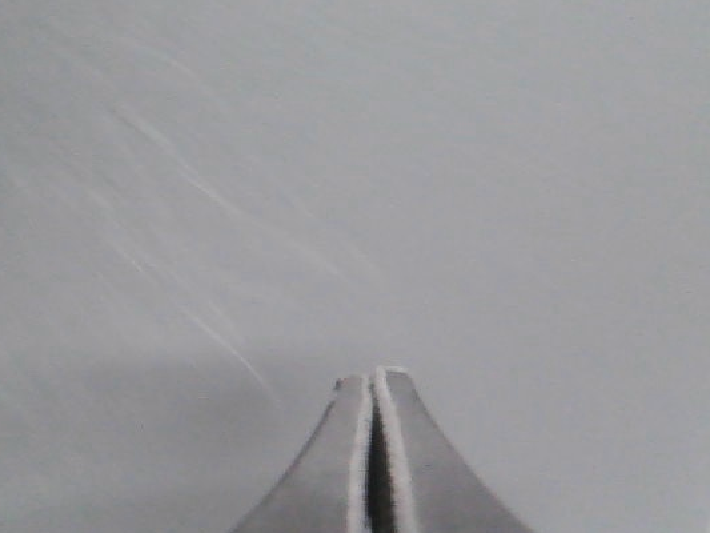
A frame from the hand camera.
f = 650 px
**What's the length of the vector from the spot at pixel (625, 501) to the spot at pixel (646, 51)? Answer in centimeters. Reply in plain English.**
15.7 centimeters

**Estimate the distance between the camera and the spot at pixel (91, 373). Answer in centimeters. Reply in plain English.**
I'd estimate 19.4 centimeters.

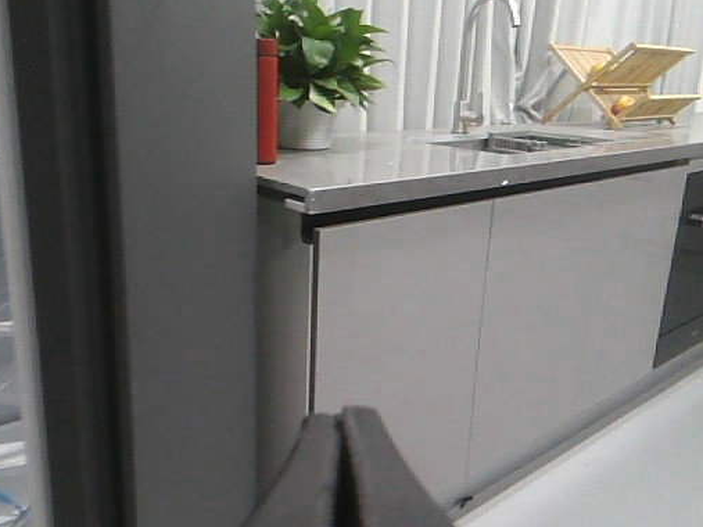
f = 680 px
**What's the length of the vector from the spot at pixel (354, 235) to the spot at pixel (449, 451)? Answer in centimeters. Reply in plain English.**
61.7 centimeters

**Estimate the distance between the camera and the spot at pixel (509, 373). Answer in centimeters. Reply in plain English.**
I'd estimate 166.3 centimeters.

